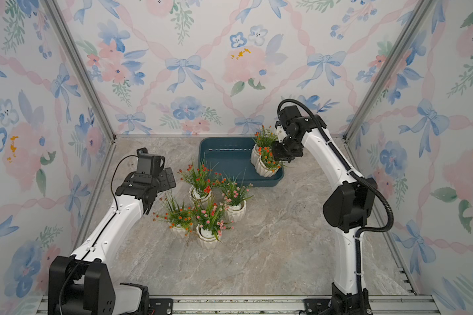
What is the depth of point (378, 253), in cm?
88.1
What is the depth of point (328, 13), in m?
0.843
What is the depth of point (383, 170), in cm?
102.0
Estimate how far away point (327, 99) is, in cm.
111.6
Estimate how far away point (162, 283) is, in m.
0.814
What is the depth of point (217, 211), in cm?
78.5
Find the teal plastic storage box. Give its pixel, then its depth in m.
(229, 157), 1.153 m
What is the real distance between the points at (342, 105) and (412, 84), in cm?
28.5
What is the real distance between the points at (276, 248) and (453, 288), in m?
0.501
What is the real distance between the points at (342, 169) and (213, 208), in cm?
39.6
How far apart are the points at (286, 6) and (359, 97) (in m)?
0.536
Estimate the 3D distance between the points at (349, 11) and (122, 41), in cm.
79.9
